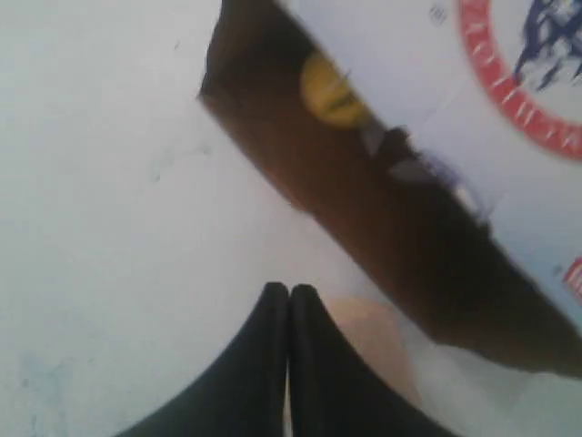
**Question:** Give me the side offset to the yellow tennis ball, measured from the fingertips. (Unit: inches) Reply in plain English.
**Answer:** That's 1.2 inches right.

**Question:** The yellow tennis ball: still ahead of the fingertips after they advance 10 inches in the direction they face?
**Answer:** no

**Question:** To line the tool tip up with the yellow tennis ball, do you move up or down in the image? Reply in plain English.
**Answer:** Needs to go up.

